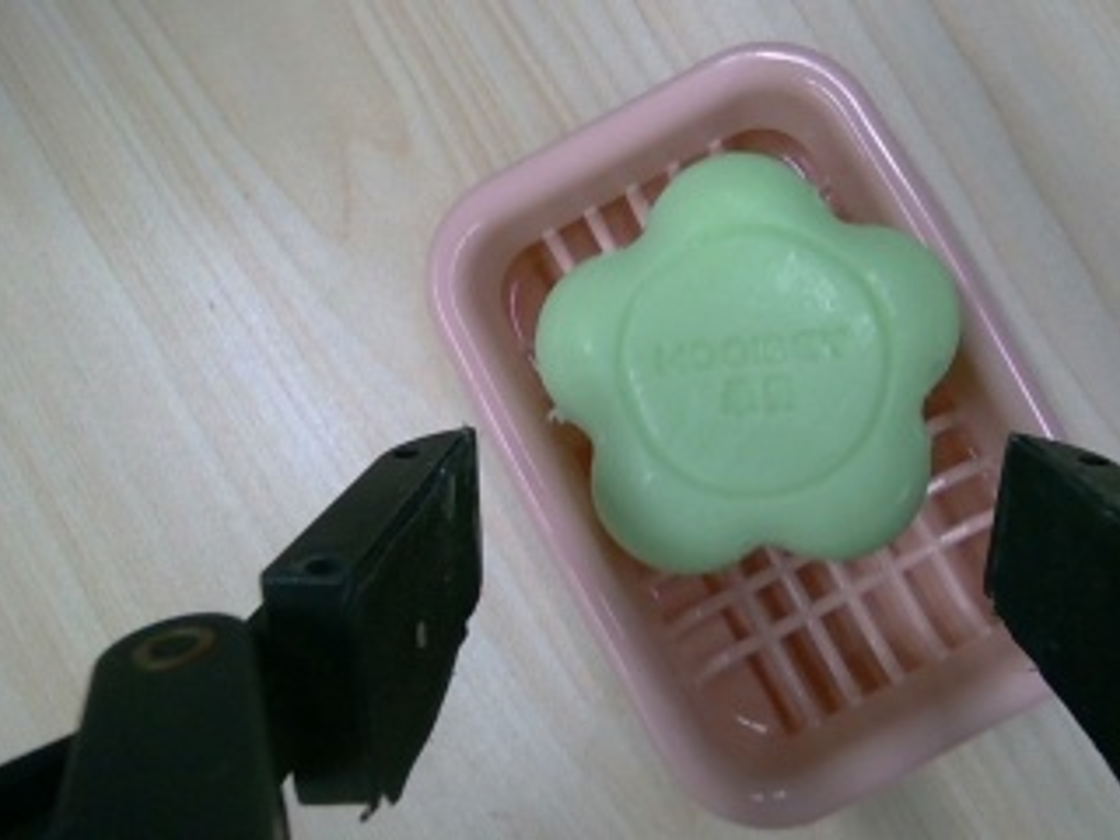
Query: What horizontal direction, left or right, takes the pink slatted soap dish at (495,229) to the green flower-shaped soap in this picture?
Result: Right
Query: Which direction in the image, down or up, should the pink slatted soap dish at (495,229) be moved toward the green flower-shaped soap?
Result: Down
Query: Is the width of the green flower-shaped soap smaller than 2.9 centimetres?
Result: No
